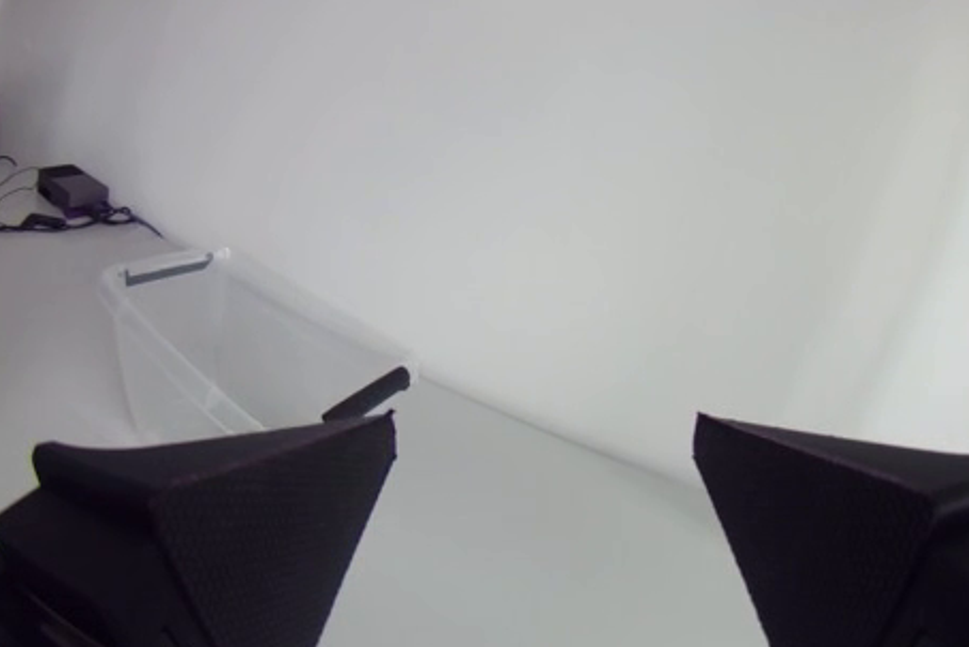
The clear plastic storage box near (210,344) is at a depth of 46.2 cm.
